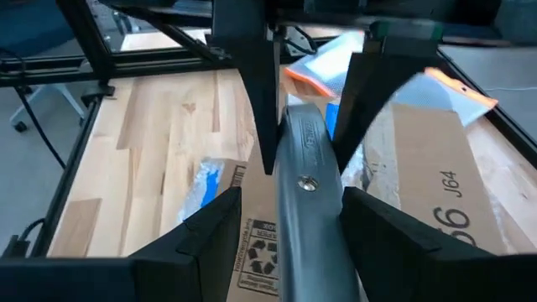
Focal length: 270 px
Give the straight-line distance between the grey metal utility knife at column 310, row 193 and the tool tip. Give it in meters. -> 0.008
